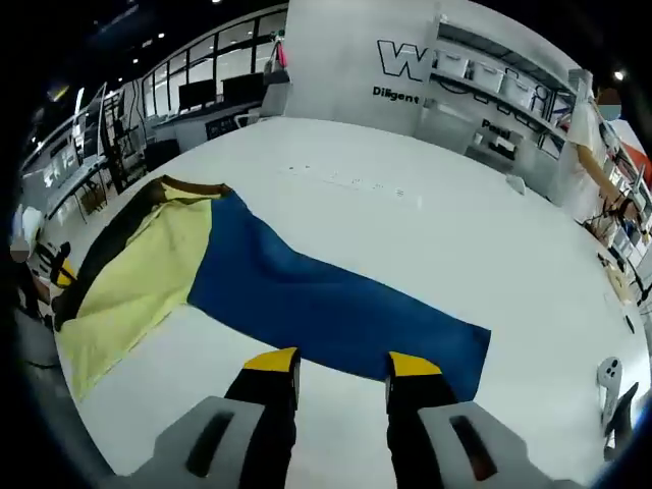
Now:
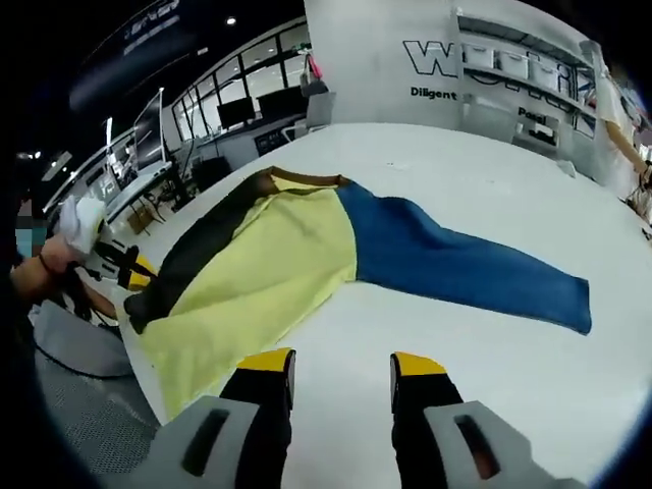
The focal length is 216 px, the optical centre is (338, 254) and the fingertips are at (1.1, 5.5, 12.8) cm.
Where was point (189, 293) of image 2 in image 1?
[88, 299]
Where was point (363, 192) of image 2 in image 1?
[238, 203]
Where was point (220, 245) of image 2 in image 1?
[114, 253]
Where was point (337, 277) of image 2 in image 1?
[172, 299]
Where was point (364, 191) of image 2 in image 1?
[239, 202]
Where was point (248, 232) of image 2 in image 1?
[136, 242]
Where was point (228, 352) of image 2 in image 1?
[104, 354]
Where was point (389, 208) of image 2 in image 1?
[246, 225]
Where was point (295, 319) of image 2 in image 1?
[141, 333]
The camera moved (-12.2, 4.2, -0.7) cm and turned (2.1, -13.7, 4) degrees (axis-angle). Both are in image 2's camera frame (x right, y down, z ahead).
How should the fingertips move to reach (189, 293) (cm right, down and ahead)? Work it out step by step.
In image 1: (88, 299)
Lens distortion: too large to triangulate
Estimated depth ≈ 22.7 cm
Right of the camera ≈ -19.2 cm
Down from the camera ≈ 5.0 cm
Offset = (right, down, depth) - fingertips = (-19.2, 5.0, 22.7) - (1.1, 5.5, 12.8) = (-20.3, -0.5, 9.9) cm
Between the fingers? no
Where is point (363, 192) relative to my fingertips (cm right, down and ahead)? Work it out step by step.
In image 1: (238, 203)
Lens distortion: too large to triangulate
Estimated depth ≈ 33.5 cm
Right of the camera ≈ 4.0 cm
Down from the camera ≈ -10.1 cm
Offset = (right, down, depth) - fingertips = (4.0, -10.1, 33.5) - (1.1, 5.5, 12.8) = (2.9, -15.6, 20.7) cm
Between the fingers? no
